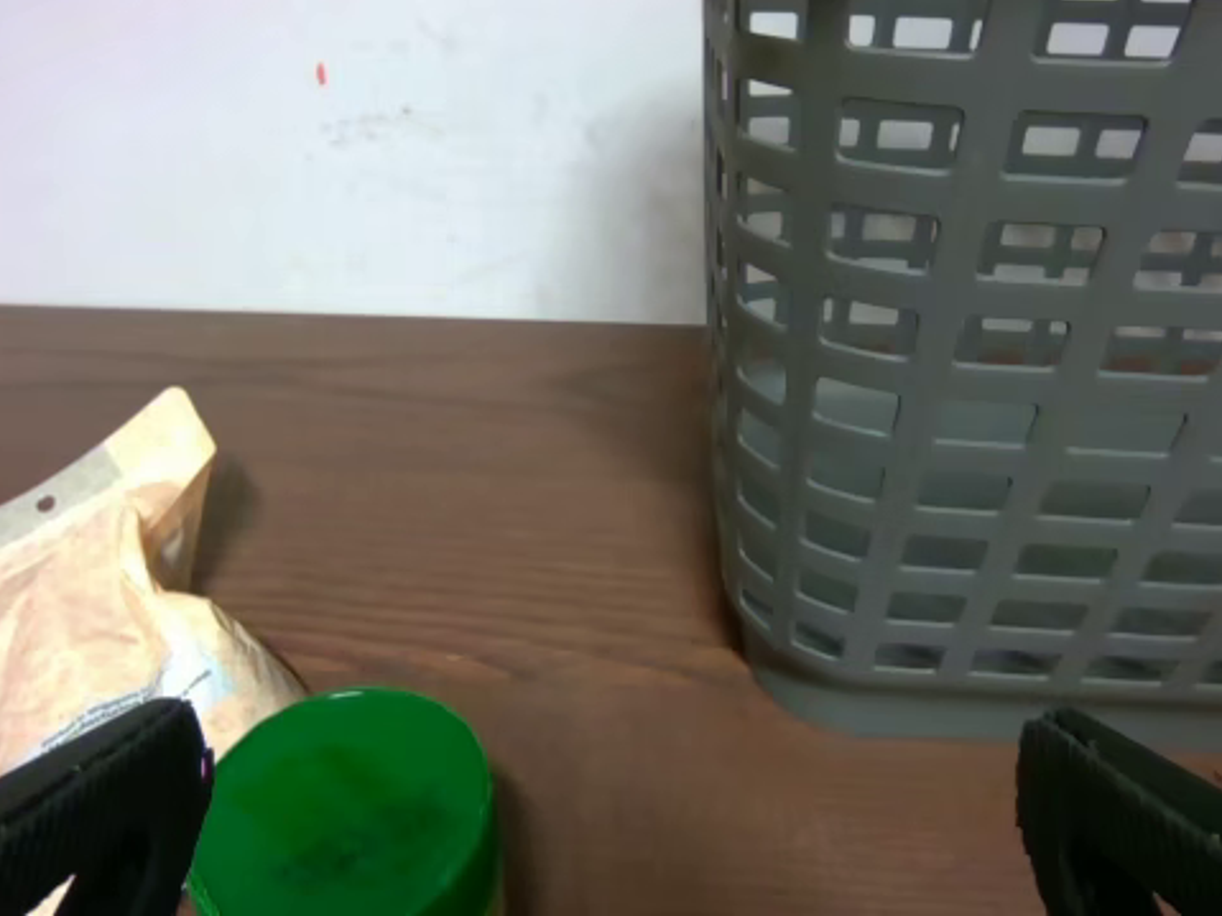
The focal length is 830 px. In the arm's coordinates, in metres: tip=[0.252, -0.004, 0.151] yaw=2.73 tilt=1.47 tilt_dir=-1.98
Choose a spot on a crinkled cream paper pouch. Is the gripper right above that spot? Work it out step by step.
Crinkled cream paper pouch: at (24, 631)
Where the gripper would land: below the picture
Gap right in the picture: about -0.203 m
Gap up in the picture: about 0.147 m
Picture right, in the arm's axes = (cos(yaw), sin(yaw)) = (cos(2.73), sin(2.73)) = (-0.916, 0.400)
Picture up, in the arm's axes = (-sin(yaw), cos(yaw)) = (-0.400, -0.916)
Move = gap right * picture right + gap up * picture up = -0.203 * (-0.916, 0.400) + 0.147 * (-0.400, -0.916) = (0.127, -0.216) m
New position = tip + move = (0.252, -0.004) + (0.127, -0.216) = (0.379, -0.220) m
Length of the move = sqrt(0.127^2 + (-0.216)^2) = 0.251 m
Lined up (within 0.02 m)? 0.251 >= 0.02, so no
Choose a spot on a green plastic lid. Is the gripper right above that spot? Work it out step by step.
Green plastic lid: at (350, 815)
Where the gripper would land: below the picture
Gap right in the picture: about -0.053 m
Gap up in the picture: about 0.048 m
Picture right, in the arm's axes = (cos(yaw), sin(yaw)) = (cos(2.73), sin(2.73)) = (-0.916, 0.400)
Picture up, in the arm's axes = (-sin(yaw), cos(yaw)) = (-0.400, -0.916)
Move = gap right * picture right + gap up * picture up = -0.053 * (-0.916, 0.400) + 0.048 * (-0.400, -0.916) = (0.029, -0.065) m
New position = tip + move = (0.252, -0.004) + (0.029, -0.065) = (0.281, -0.069) m
Length of the move = sqrt(0.029^2 + (-0.065)^2) = 0.071 m
Lined up (within 0.02 m)? 0.071 >= 0.02, so no
